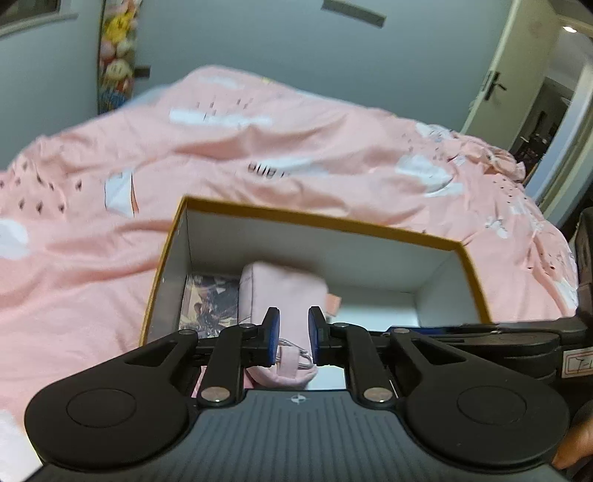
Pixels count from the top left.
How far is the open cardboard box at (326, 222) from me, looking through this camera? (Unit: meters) 0.252 m.
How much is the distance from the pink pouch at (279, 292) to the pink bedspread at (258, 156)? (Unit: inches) 11.9 in.
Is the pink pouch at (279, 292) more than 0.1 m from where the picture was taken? Yes.
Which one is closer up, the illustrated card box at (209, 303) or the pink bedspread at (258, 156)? The illustrated card box.
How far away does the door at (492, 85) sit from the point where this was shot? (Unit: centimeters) 132.7 cm.
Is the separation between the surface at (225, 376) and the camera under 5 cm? No.
